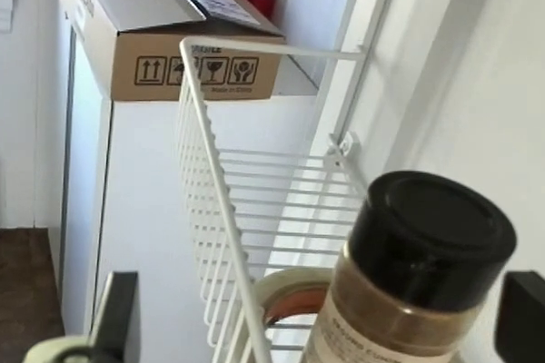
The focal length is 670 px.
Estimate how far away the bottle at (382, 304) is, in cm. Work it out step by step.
Real size ≈ 4.3 cm
Opposite edges: (329, 281), (461, 338)
Size in the image = √((461 - 329)² + (338 - 281)²) = 144 px
Distance from the camera = focal length × real size / size in the image = 670 × 4.3 / 144 = 20.0 cm
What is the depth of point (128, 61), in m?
0.95
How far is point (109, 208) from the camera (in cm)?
111.6
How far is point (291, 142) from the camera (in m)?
1.14
